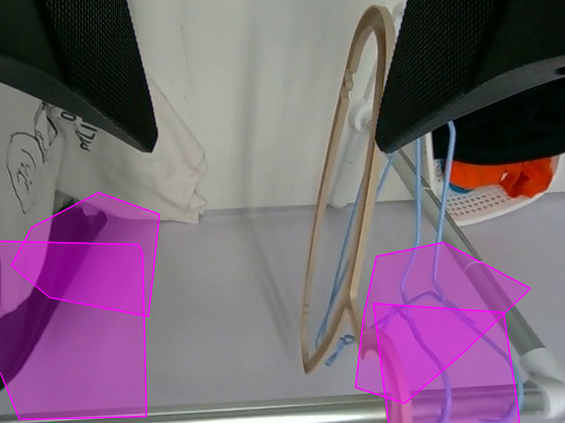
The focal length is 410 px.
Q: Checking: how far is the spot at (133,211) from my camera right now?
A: 29.1 inches
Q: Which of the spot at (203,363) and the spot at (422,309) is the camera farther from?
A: the spot at (422,309)
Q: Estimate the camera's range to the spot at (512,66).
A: 3.0 inches
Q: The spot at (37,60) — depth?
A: 2.7 inches
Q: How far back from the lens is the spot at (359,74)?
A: 26.1 inches
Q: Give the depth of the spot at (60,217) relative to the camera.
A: 25.1 inches
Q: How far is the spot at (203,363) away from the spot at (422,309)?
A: 13.3 inches
